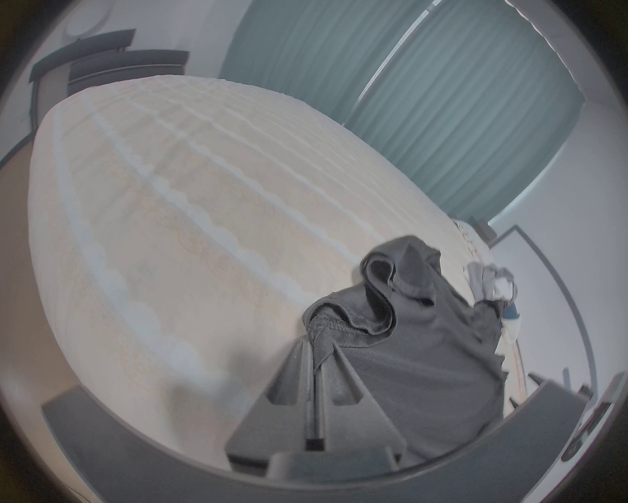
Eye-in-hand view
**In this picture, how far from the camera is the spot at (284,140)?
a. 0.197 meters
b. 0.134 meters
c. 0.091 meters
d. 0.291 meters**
d.

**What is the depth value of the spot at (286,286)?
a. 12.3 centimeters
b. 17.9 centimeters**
a.

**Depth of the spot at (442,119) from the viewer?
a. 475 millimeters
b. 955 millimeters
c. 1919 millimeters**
b.

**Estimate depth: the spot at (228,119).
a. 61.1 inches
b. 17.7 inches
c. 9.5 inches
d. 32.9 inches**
c.

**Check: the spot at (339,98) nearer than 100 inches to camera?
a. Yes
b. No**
a.

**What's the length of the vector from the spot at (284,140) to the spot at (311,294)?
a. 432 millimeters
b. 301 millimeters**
b.

